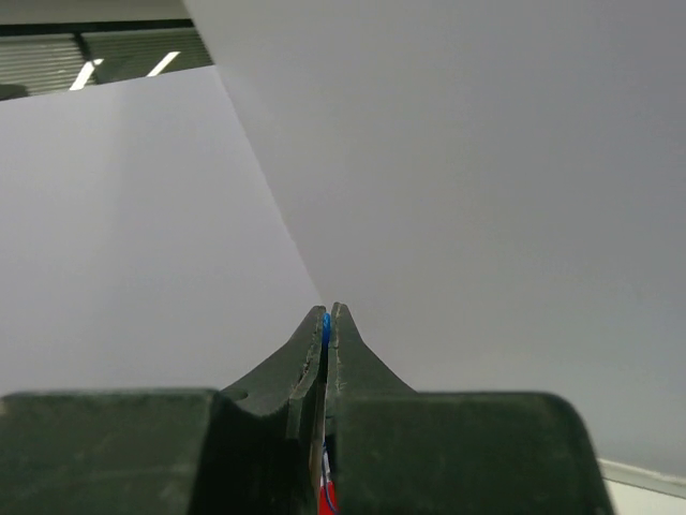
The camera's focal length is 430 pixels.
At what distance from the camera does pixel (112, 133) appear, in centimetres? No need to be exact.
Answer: 70
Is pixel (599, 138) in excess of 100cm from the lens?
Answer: no
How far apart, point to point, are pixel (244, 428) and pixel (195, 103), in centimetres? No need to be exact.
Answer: 87
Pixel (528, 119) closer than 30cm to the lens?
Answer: no
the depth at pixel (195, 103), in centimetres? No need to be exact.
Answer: 80
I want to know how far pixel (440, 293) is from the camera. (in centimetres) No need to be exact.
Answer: 77
